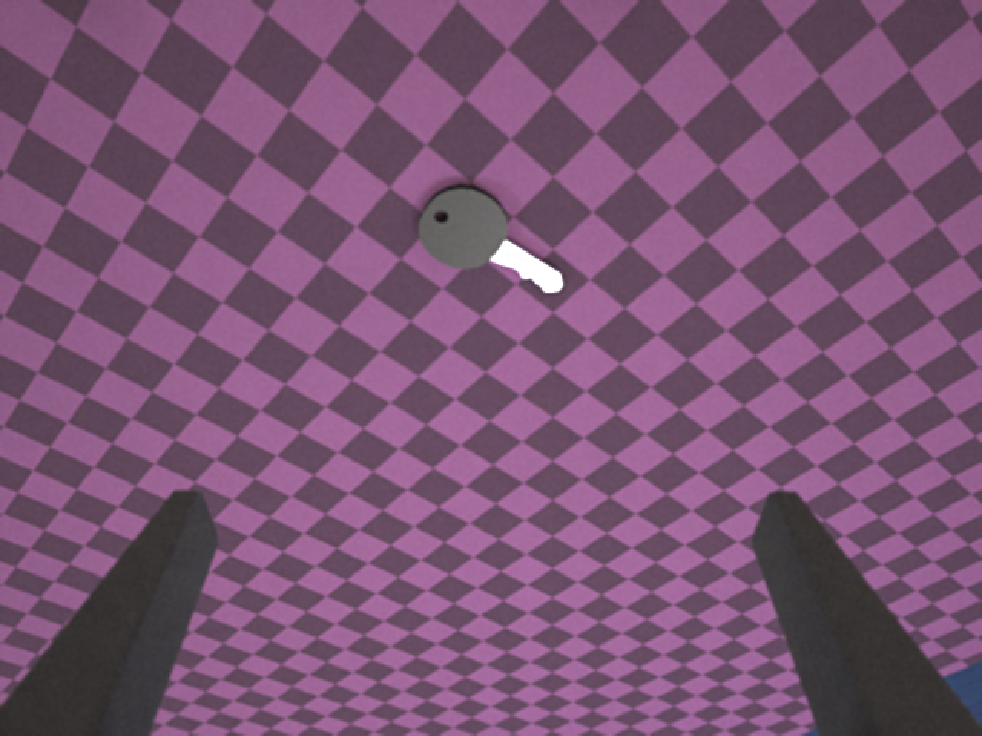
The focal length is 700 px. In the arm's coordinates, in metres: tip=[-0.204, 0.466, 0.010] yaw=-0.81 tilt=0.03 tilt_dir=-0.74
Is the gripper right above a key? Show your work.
Key: pixel (476, 235)
Going straight down, the gripper lands at: (478, 254)
Error right in the image ≈ -0.001 m
Error up in the image ≈ 0.006 m
Image right, in the arm's axes = (cos(yaw), sin(yaw)) = (cos(-0.81), sin(-0.81)) = (0.689, -0.724)
Image up, in the arm's axes = (-sin(yaw), cos(yaw)) = (0.724, 0.689)
Move = error right · image right + error up · image up = -0.001 · (0.689, -0.724) + 0.006 · (0.724, 0.689) = (0.004, 0.005) m
New position = tip + move = (-0.204, 0.466) + (0.004, 0.005) = (-0.200, 0.471) m
Length of the move = √(0.004² + 0.005²) = 0.006 m
Lined up (within 0.02 m)? 0.006 < 0.02, so yes
